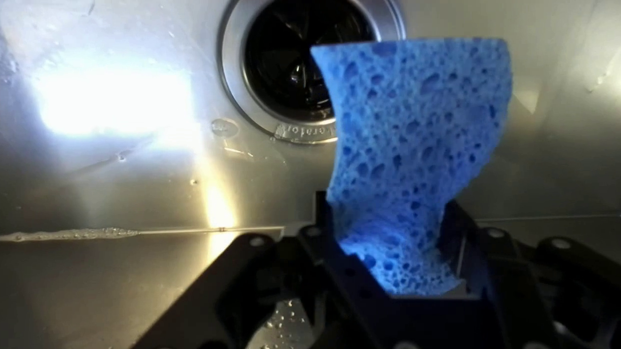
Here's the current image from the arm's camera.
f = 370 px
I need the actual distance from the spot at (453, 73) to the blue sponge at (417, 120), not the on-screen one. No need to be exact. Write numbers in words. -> Twenty-one millimetres
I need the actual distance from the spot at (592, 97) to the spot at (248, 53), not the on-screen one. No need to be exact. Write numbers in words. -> Two hundred forty-six millimetres
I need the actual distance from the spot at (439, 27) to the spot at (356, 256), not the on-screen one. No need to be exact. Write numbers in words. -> One hundred eighty-five millimetres
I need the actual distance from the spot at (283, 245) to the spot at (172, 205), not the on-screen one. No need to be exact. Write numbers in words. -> One hundred eighty-eight millimetres
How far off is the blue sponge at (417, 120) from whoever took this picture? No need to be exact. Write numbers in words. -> One hundred thirty-six millimetres
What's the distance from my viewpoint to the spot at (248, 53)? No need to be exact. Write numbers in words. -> Two hundred thirty-nine millimetres
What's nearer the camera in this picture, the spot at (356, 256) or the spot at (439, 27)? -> The spot at (356, 256)
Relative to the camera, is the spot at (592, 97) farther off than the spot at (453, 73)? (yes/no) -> Yes
